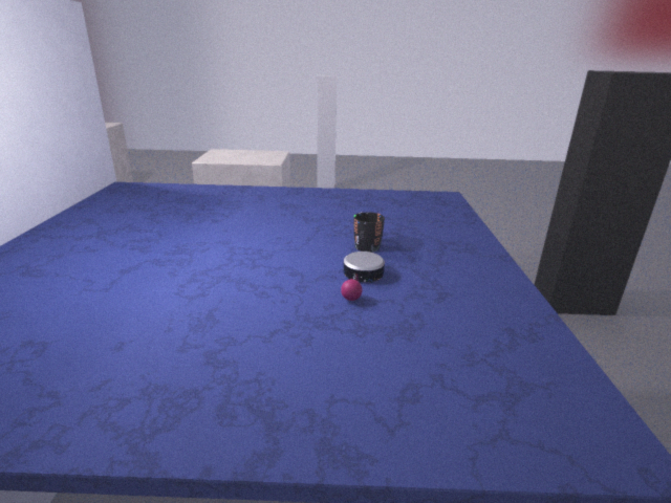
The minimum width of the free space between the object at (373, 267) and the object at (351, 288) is 1.7 in.
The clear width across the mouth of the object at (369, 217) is 2.6 in.
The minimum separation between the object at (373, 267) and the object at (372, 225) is 2.5 in.
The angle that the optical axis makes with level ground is 25°.
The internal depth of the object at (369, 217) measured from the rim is 2.9 in.
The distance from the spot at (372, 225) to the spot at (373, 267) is 5.6 in.
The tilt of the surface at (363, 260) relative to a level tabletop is 0°.
